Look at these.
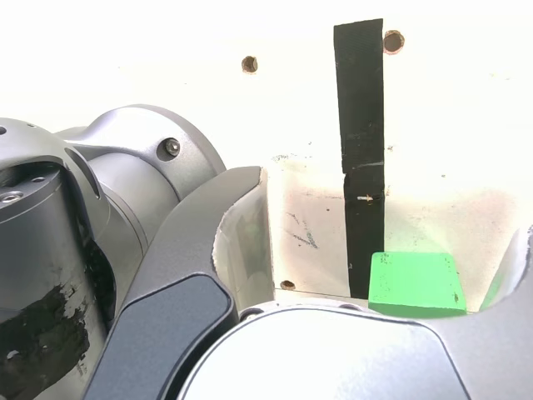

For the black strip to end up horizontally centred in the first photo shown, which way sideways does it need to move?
Left
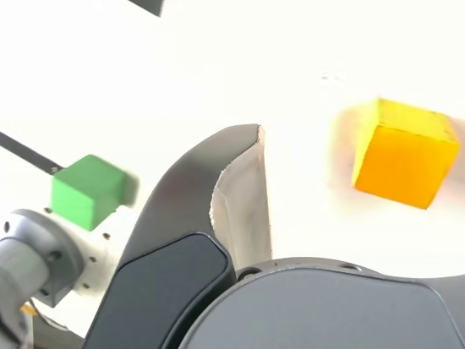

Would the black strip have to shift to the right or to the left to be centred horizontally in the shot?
Right
